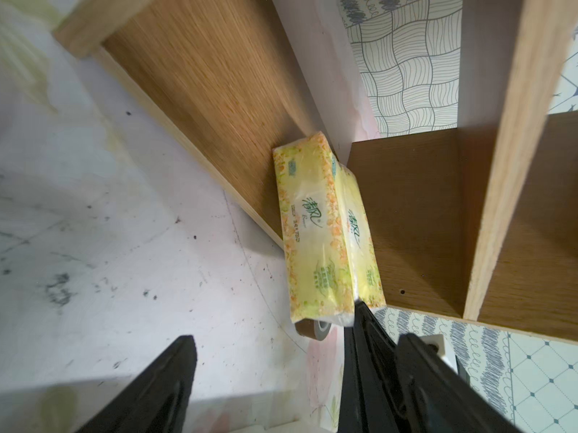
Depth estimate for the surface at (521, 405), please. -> ~44.8 centimeters
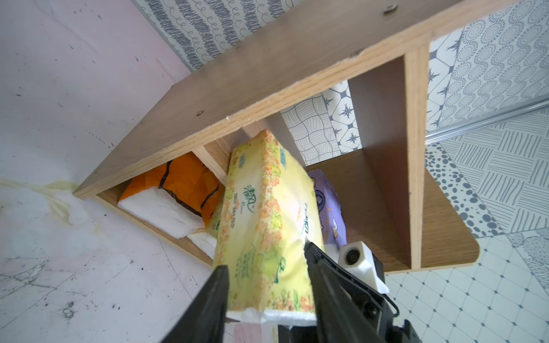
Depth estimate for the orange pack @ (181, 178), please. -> ~22.4 centimeters
